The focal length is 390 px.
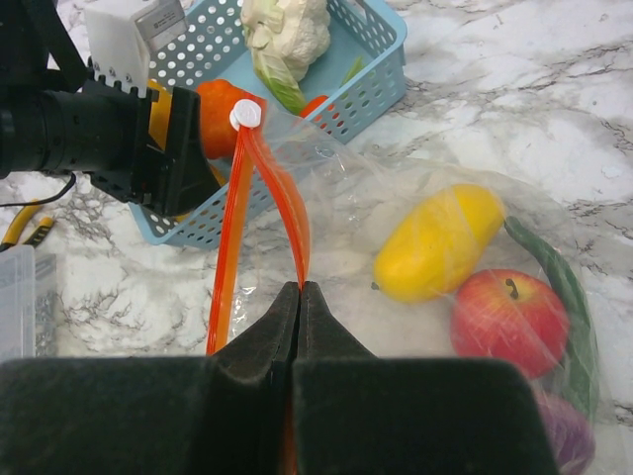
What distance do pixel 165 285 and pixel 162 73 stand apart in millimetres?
242

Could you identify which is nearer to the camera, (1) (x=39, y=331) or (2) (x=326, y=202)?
(2) (x=326, y=202)

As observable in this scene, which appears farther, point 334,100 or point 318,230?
point 318,230

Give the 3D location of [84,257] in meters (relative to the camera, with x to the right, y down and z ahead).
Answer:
(-0.302, 0.023, 0.495)

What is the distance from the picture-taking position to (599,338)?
29.3 centimetres

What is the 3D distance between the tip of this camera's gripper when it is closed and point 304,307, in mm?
36

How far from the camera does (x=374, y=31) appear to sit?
363mm

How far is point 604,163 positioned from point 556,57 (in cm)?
11.0

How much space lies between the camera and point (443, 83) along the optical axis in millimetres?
383

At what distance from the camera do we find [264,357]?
0.08 metres

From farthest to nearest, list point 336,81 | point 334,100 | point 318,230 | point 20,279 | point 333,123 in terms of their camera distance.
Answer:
point 20,279 > point 336,81 > point 318,230 > point 333,123 > point 334,100

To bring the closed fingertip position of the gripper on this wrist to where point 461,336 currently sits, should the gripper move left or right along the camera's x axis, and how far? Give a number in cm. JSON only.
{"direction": "right", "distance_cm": 10.4}

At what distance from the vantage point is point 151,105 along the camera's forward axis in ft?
0.93

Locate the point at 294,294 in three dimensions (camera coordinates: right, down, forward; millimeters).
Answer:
(-8, 18, 127)

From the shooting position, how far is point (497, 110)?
35.9 cm

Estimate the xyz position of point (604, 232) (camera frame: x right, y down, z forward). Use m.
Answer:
(0.229, -0.006, 0.308)

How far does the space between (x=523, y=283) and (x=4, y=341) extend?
22.09 inches

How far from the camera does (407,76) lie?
398 millimetres

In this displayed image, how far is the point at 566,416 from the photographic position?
23.0cm

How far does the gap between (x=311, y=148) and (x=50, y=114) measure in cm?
20.7

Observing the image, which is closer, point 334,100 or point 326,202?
point 334,100

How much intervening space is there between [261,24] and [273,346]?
35.8cm

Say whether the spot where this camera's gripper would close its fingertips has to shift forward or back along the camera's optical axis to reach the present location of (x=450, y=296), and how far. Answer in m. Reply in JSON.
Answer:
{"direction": "forward", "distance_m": 0.128}

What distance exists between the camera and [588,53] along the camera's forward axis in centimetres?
34.3

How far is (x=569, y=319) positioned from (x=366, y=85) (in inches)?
9.37

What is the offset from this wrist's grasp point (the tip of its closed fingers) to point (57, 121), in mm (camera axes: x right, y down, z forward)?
(-159, -94, 93)

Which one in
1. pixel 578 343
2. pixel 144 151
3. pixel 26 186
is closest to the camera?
pixel 578 343
